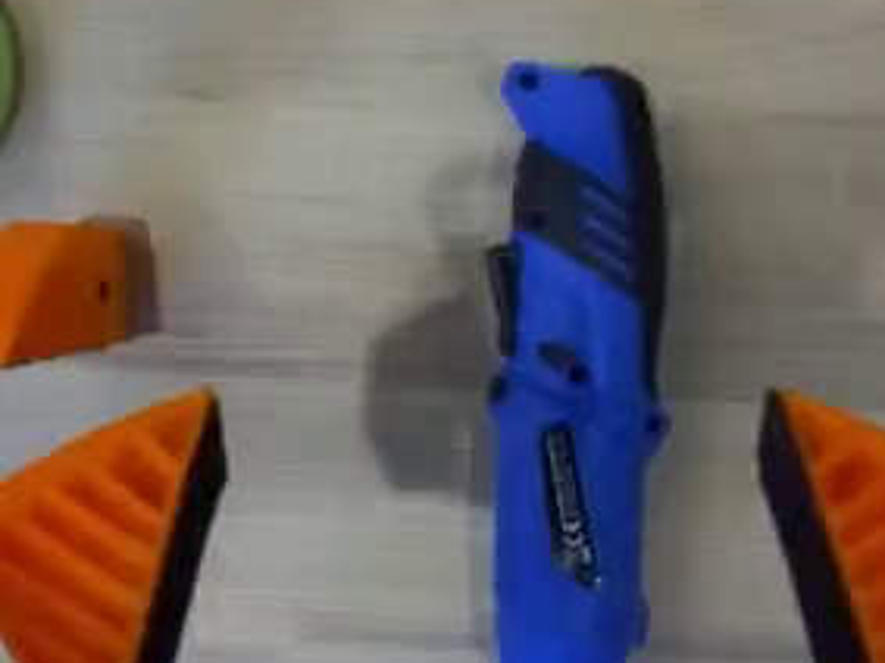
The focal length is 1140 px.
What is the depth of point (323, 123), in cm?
37.2
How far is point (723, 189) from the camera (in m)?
0.370
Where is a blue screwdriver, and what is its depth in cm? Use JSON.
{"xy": [576, 267], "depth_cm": 33.8}
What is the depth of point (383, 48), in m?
0.369
